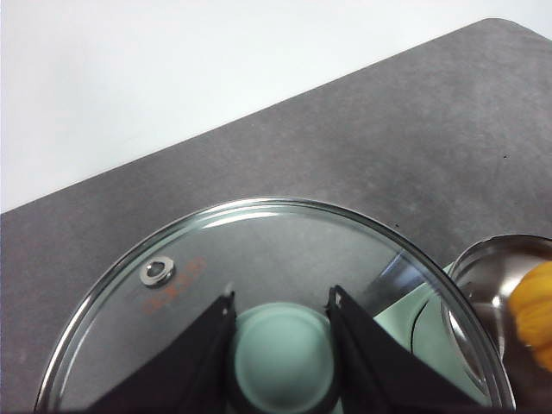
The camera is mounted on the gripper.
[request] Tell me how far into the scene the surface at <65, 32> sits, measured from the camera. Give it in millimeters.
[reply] around 404 mm
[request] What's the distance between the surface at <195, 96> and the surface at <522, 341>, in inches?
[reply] around 18.6 in
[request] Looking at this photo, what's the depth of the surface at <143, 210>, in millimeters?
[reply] around 506 mm
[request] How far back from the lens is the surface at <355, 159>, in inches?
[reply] around 22.5 in
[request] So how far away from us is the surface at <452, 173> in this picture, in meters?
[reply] around 0.559 m
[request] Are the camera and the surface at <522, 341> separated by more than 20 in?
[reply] no
